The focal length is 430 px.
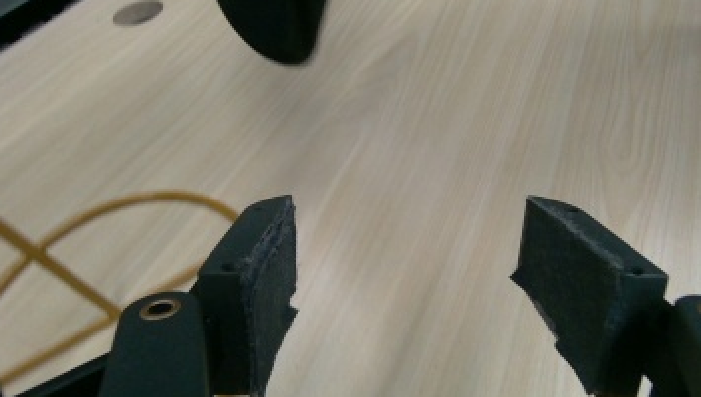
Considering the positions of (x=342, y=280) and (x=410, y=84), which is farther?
(x=410, y=84)

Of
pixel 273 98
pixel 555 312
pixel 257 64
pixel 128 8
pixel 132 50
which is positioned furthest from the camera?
pixel 128 8

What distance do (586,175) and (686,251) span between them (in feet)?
0.207

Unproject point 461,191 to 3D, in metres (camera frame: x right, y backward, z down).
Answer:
(0.066, -0.252, -0.004)

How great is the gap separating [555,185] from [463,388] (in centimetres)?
12.9

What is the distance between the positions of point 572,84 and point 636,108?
0.143ft

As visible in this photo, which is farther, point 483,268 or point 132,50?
point 132,50

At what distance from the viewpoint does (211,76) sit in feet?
1.159

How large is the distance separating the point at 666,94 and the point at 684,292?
0.150 m

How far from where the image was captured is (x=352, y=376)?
0.646 ft

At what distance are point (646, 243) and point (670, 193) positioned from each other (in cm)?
4.0

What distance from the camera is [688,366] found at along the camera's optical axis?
59 millimetres

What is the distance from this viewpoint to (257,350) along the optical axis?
77mm

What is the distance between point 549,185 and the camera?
0.246 meters

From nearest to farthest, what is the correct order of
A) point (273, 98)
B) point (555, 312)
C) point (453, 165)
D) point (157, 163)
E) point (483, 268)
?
point (555, 312) → point (483, 268) → point (453, 165) → point (157, 163) → point (273, 98)

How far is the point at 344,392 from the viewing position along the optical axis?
19.4cm

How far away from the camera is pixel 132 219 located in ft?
0.885

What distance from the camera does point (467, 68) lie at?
319 millimetres

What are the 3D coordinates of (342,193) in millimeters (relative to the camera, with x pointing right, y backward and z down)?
(-4, -262, -3)

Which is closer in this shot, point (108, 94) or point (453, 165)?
point (453, 165)

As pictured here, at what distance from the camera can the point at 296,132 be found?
0.300m

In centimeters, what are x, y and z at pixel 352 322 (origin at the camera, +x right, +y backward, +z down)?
(0.1, -21.2, 6.1)

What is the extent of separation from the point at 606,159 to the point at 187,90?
0.998 ft
